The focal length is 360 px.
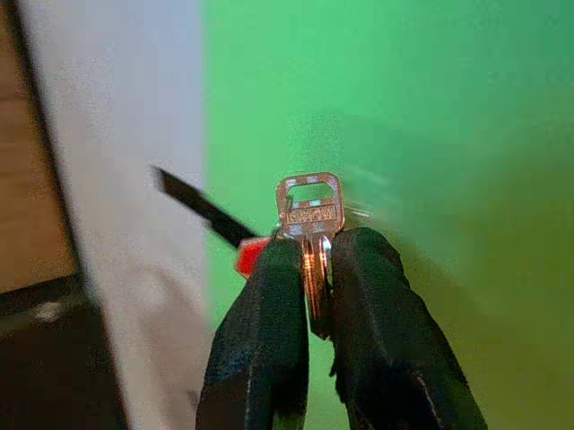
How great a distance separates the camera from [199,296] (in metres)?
0.238

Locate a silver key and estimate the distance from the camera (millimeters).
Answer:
(311,210), 108 millimeters

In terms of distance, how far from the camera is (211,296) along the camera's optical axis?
224 millimetres

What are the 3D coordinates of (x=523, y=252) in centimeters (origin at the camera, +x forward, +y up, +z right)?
(8.0, -0.9, 5.3)

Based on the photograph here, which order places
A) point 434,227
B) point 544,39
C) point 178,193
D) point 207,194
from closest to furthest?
point 544,39 → point 434,227 → point 207,194 → point 178,193

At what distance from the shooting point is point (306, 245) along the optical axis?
105 mm

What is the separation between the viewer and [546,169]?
72 millimetres

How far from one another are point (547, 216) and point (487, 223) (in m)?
0.012

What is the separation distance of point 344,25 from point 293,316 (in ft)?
0.263

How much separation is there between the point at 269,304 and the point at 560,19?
75mm

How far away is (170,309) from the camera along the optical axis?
0.293 metres

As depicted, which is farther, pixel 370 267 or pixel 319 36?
pixel 319 36

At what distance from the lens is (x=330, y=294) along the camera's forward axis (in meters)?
0.101

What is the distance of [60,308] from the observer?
1.653 feet

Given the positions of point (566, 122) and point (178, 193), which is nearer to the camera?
point (566, 122)

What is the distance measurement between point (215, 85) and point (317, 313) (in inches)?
4.39

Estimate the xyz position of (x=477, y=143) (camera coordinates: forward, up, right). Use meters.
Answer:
(0.081, 0.015, 0.043)

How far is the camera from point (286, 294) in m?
0.071
